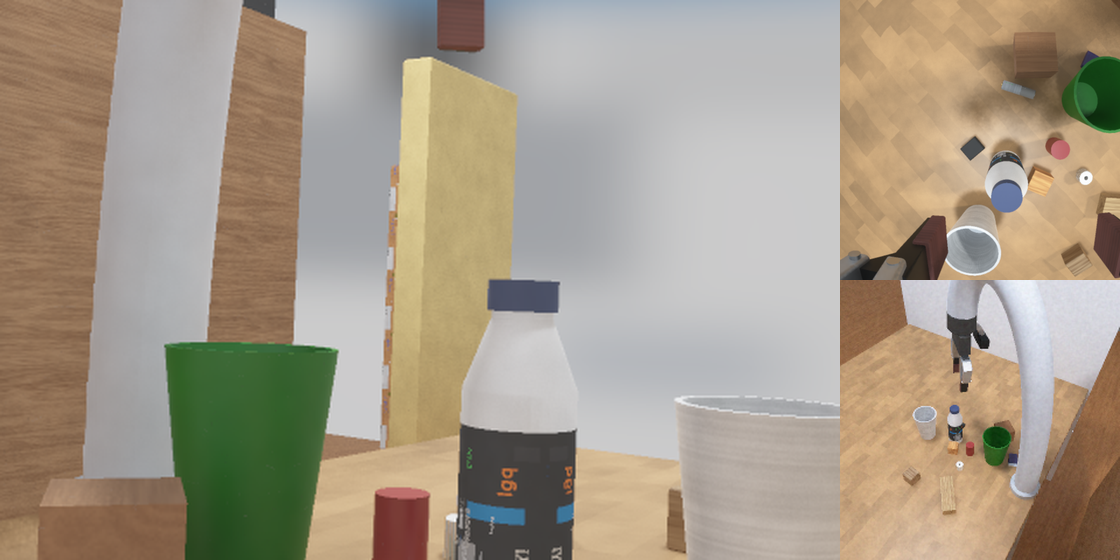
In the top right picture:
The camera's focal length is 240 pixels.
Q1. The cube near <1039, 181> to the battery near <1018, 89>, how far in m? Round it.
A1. about 0.14 m

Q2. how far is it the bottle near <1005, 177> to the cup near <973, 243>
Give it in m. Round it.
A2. about 0.17 m

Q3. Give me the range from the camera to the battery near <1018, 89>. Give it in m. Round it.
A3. about 0.34 m

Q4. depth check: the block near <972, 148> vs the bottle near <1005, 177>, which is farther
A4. the block

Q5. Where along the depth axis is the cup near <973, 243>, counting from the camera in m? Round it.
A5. about 0.35 m

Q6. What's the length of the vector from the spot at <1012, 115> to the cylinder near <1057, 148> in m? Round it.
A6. about 0.09 m

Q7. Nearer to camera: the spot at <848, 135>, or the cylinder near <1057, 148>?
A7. the cylinder near <1057, 148>

